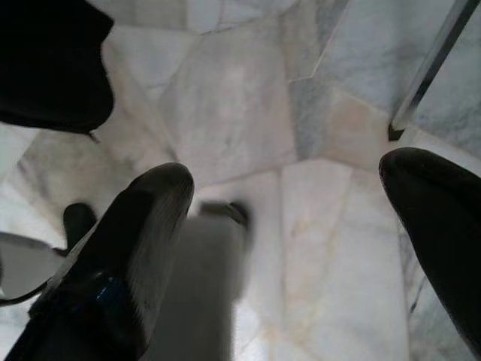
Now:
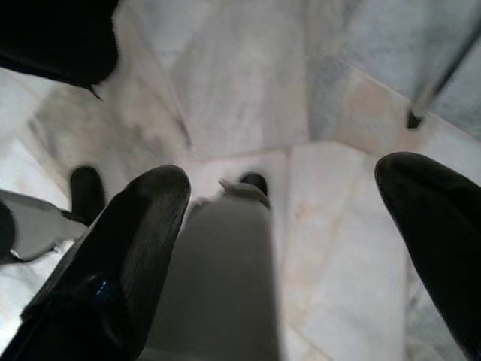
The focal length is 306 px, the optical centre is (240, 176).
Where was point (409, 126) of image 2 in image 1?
[390, 139]
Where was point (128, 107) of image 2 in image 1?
[118, 141]
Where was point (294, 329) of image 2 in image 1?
[301, 345]
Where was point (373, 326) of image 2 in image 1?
[377, 335]
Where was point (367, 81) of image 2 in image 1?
[347, 99]
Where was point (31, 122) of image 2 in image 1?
[20, 164]
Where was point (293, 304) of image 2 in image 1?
[297, 321]
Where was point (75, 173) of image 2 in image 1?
[68, 209]
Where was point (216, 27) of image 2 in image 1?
[198, 58]
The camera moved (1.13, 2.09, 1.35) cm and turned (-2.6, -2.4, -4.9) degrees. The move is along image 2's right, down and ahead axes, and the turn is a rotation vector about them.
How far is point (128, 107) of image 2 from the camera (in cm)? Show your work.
Same point in image 1: (118, 141)
Lens distortion: small
Corrected for the turn = (118, 141) rotated by (2.6, 2.4, 4.9) degrees = (136, 118)
Disparity in y = 118 − 107 = 11 px
Pixels from centre = 118 − 176 = -58 px
Depth = (focal length × move down − pixels from centre × move ahead) / disparity = (306 × 2.09 − (-58) × 1.35) / 11 = (639.54 − (-78.3)) / 11 = 717.84 / 11 = 65.3 cm
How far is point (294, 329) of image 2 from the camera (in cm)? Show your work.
Same point in image 1: (301, 345)
Lens distortion: small
Corrected for the turn = (301, 345) rotated by (2.6, 2.4, 4.9) degrees = (299, 334)
Disparity in x = 299 − 294 = 5 px, too small to triangulate
Estimated depth ≈ 64.1 cm
